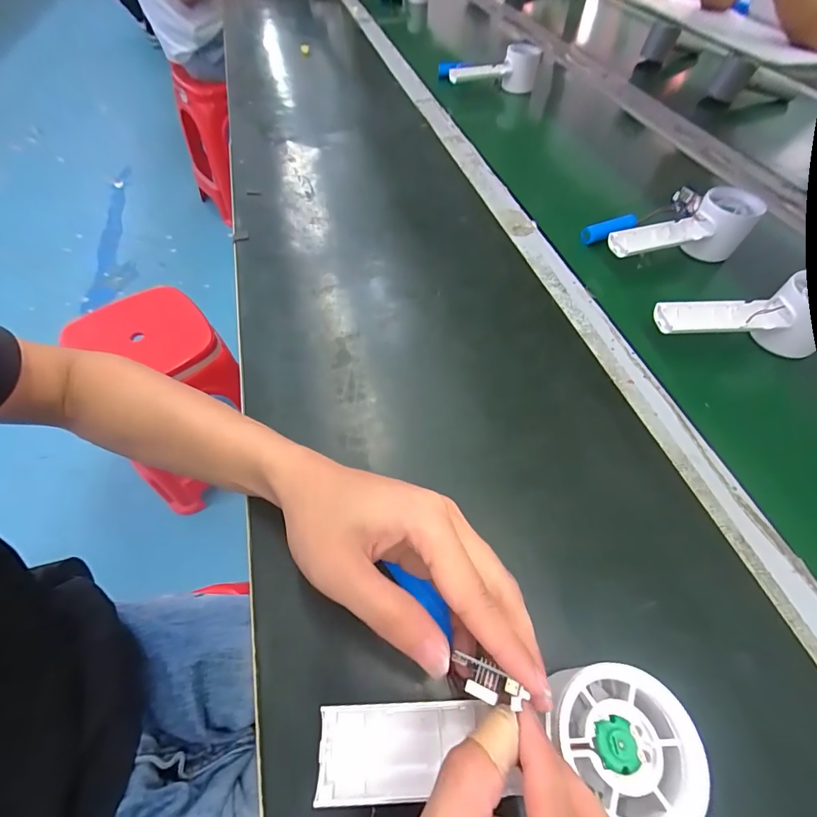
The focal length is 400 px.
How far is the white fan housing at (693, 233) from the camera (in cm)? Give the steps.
Edges: (619, 257), (758, 197)
Actual size ≈ 16.4 cm
Size in the image = √((758 − 619)² + (257 − 197)²) = 151 px
Depth = focal length × actual size ÷ size in the image = 400 × 16.4 ÷ 151 = 43.4 cm
